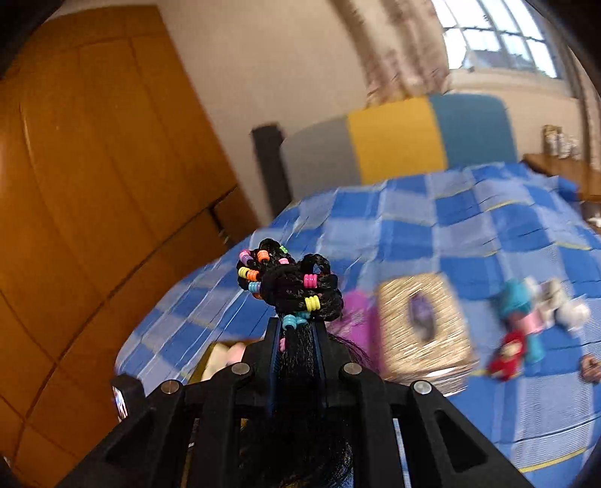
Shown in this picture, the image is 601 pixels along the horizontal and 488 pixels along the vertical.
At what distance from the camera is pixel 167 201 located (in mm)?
1040

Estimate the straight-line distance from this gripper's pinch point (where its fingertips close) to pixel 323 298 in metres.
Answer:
0.024

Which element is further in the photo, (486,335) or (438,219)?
(438,219)

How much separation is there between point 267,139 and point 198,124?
520 millimetres

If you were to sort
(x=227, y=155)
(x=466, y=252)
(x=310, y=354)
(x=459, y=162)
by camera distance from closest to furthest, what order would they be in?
(x=310, y=354), (x=466, y=252), (x=459, y=162), (x=227, y=155)

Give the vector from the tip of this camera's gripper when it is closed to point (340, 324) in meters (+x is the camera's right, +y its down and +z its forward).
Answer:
(0.051, 0.036, 0.129)

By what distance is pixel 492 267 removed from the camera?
14.17 inches

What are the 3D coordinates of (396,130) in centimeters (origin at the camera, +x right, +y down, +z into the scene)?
(41.2, -53.8, 76.6)

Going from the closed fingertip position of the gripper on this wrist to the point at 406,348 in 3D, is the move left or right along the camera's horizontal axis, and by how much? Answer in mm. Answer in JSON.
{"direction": "right", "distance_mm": 124}

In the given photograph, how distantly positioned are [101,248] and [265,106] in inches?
44.77

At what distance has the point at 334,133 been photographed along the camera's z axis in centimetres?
90.6

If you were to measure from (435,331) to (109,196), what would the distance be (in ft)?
3.917

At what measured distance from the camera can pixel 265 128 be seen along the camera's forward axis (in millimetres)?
1114

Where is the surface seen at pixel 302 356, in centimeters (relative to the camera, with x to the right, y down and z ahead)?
(0.3, 4.2, 9.7)

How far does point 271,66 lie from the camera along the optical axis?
36.68 inches

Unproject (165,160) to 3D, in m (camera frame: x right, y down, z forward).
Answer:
(-0.703, -0.553, 1.020)

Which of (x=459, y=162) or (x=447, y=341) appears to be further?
(x=459, y=162)

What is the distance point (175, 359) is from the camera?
1.714 feet

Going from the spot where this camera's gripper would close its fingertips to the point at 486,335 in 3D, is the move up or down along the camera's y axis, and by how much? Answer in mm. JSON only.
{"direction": "down", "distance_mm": 84}

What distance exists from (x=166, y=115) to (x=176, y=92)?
21.7 centimetres

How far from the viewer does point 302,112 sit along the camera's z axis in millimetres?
1071

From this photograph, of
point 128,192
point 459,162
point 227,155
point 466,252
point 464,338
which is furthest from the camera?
point 227,155

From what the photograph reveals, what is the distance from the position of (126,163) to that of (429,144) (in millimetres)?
1359

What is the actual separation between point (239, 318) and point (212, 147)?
4.026ft

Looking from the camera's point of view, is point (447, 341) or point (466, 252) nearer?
point (447, 341)

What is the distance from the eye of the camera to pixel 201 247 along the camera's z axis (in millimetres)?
1230

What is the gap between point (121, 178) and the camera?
31.79 inches
